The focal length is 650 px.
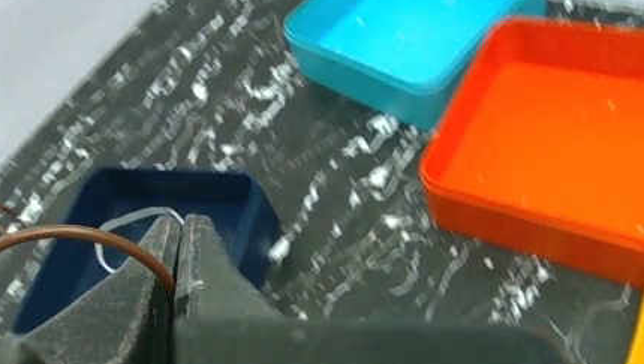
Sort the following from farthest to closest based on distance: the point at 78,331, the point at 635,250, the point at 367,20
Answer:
the point at 367,20, the point at 635,250, the point at 78,331

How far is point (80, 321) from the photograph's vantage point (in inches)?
3.19

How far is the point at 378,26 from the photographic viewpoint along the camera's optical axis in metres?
0.702

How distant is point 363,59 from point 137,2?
1.164 ft

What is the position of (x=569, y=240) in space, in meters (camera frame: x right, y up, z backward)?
(0.164, -0.039, -0.472)

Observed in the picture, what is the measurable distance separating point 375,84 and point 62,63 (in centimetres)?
43.1

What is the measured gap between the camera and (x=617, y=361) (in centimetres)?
45.7

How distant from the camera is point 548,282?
498 millimetres

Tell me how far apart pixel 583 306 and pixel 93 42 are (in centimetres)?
63.7

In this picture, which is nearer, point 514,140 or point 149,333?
point 149,333

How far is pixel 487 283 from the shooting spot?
508 mm

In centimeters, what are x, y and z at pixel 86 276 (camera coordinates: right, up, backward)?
(-22.6, -9.1, -60.0)

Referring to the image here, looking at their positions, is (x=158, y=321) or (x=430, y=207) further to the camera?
(x=430, y=207)

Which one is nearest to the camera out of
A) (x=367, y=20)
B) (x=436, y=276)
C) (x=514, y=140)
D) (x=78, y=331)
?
(x=78, y=331)

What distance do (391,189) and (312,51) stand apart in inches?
6.31

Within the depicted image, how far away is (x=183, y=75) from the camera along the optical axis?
0.741 meters

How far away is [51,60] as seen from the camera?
0.785 metres

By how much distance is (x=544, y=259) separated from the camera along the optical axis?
20.02 inches

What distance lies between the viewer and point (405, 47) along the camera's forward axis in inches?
26.52

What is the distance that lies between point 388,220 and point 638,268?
180 millimetres

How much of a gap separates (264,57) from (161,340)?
657mm

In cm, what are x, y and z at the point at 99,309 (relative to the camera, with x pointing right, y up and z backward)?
(-3.1, -1.8, -8.7)

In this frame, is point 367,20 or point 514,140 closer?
point 514,140
